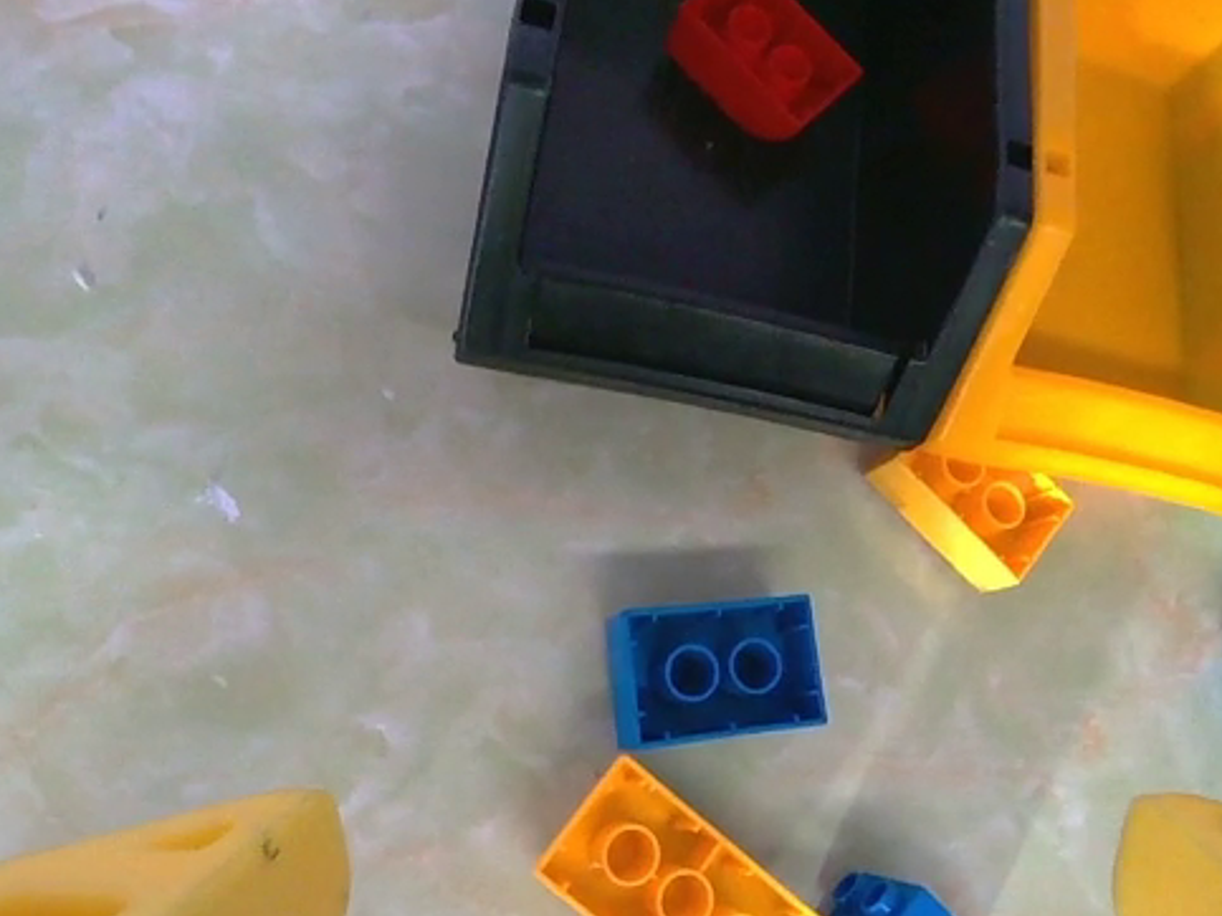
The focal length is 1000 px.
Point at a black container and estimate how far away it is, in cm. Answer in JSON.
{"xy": [694, 345], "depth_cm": 23.6}
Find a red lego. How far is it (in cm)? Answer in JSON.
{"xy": [765, 46], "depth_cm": 28.8}
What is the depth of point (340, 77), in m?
0.27
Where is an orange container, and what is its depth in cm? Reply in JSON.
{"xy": [1175, 459], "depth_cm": 27.5}
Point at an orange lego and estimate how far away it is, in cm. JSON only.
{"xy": [676, 902], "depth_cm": 22.2}
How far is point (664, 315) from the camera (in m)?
0.23
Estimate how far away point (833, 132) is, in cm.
30.8
